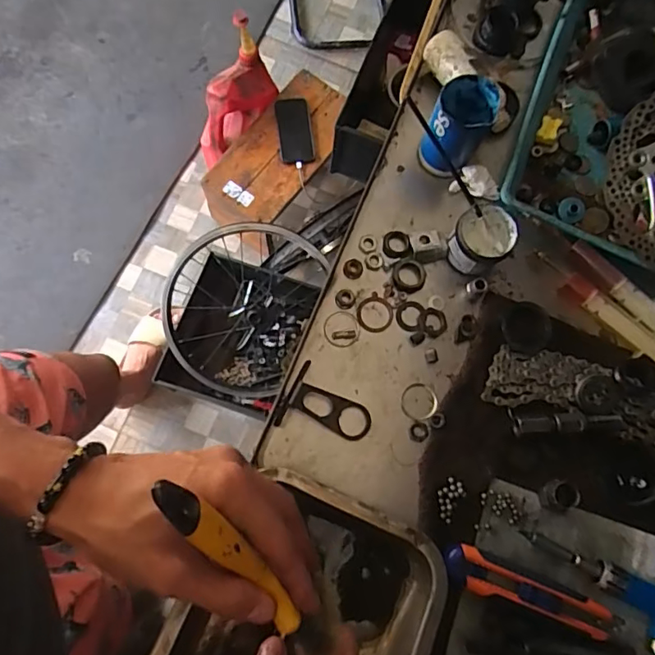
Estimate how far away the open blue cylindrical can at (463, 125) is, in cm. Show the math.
Edges: (479, 75), (438, 176)
Actual size across the view ≈ 10.4 cm
Apparent size = √((479 − 438)² + (176 − 75)²) = 109 px
Focal length ≈ 530 px
Distance = focal length × actual size ÷ apparent size = 530 × 10.4 ÷ 109 = 50.6 cm
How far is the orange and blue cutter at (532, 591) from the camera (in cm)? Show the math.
Edges: (444, 555), (616, 630)
Actual size across the view ≈ 15.6 cm
Apparent size = √((616 − 444)² + (630 − 555)²) = 188 px
Distance = focal length × actual size ÷ apparent size = 530 × 15.6 ÷ 188 = 44.0 cm
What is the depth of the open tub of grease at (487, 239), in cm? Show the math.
Edges: (482, 204), (482, 273)
Actual size across the view ≈ 6.5 cm
Apparent size = 273 − 204 = 69 px
Distance = focal length × actual size ÷ apparent size = 530 × 6.5 ÷ 69 = 49.9 cm
